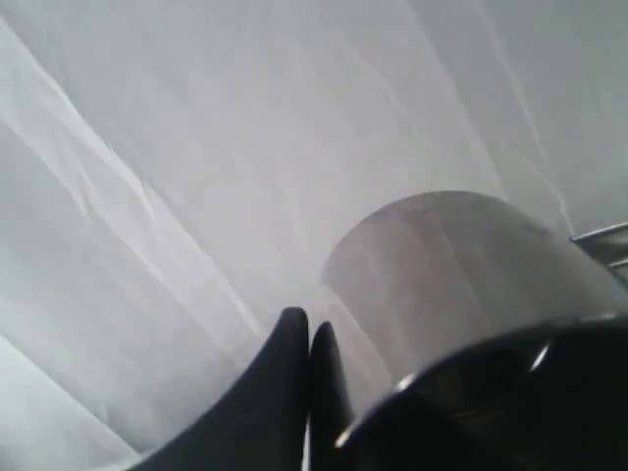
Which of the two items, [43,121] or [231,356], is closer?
[43,121]

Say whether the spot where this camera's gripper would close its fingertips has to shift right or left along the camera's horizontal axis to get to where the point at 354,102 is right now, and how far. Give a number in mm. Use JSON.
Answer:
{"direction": "right", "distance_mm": 33}

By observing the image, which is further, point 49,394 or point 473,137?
point 49,394

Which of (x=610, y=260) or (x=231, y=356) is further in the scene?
(x=231, y=356)

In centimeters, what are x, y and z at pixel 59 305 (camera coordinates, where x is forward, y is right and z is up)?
(51.9, -26.9, -9.8)

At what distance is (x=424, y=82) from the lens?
1.270 ft

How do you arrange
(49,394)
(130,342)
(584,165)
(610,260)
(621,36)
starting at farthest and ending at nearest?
(49,394) → (130,342) → (610,260) → (584,165) → (621,36)

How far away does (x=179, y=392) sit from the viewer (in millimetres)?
576

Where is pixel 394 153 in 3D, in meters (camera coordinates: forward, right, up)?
(0.416, 0.071, 0.052)

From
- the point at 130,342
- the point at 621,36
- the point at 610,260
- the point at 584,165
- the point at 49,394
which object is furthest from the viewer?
the point at 49,394

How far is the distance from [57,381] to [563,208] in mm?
580

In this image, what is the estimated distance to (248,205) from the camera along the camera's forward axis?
448 mm

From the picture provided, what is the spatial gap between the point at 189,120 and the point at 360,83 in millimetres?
147

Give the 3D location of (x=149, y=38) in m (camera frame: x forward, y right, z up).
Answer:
(0.382, -0.128, 0.137)

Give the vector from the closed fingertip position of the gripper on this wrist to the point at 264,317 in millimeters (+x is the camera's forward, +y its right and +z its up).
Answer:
(394, -53, -78)

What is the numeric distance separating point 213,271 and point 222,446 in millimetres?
433

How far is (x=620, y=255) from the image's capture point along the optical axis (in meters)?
0.454

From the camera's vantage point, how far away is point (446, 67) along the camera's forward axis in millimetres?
381

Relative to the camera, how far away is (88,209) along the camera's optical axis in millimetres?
461

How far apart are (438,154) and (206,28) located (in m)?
0.215

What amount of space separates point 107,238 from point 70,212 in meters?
0.041

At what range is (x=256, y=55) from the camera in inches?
15.07

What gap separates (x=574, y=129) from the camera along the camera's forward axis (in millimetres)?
401

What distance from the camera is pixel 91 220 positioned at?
0.466 metres

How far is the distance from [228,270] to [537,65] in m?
0.329

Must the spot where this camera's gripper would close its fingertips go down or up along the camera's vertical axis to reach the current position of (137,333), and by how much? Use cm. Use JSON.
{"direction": "down", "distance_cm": 9.9}

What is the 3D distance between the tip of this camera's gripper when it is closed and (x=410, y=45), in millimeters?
310
